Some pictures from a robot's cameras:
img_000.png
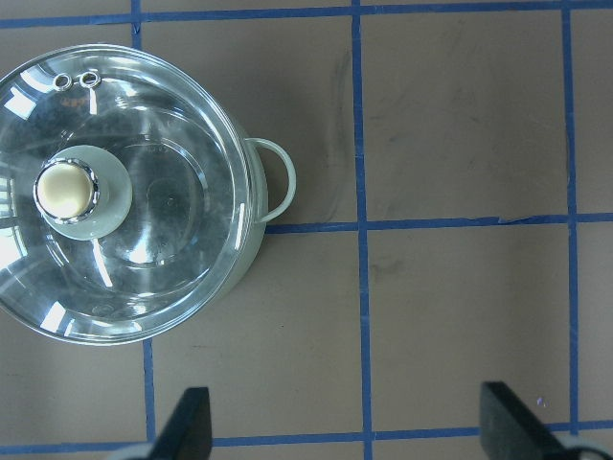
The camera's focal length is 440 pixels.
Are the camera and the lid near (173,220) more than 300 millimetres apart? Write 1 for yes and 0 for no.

1

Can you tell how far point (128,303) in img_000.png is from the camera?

425 millimetres

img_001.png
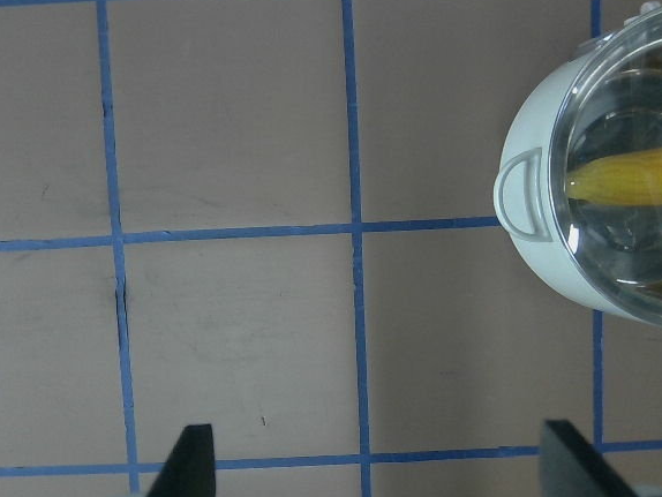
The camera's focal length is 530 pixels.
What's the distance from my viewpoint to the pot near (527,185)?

420 millimetres

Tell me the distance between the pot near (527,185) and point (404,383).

239 millimetres

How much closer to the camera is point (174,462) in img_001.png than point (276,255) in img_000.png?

368 millimetres

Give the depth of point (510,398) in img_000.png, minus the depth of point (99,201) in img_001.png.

-401 millimetres

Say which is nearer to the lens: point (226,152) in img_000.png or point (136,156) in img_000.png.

Point (226,152) in img_000.png

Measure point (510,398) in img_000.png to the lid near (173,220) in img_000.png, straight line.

377 millimetres

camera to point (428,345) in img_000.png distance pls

497 millimetres

